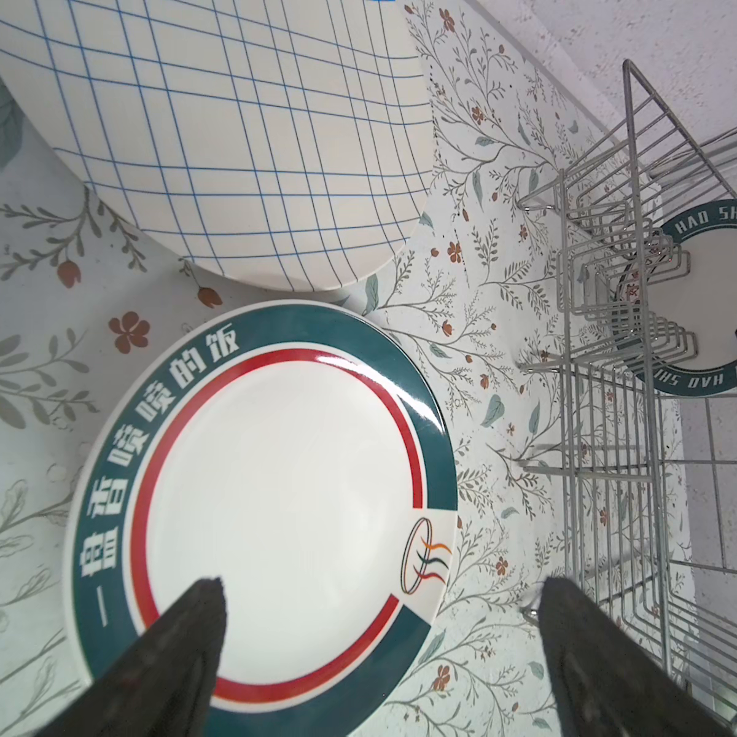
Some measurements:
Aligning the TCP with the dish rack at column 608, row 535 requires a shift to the right.
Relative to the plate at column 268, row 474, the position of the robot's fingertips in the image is lower.
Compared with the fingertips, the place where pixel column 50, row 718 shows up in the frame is lower.
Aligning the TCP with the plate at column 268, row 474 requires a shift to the left.
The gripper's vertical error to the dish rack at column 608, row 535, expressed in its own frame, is 24.9 cm down.
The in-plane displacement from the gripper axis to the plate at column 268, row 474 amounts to 6.2 cm left and 5.4 cm down.
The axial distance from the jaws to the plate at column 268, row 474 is 10.3 cm.
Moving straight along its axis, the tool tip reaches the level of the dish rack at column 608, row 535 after 24.0 cm.
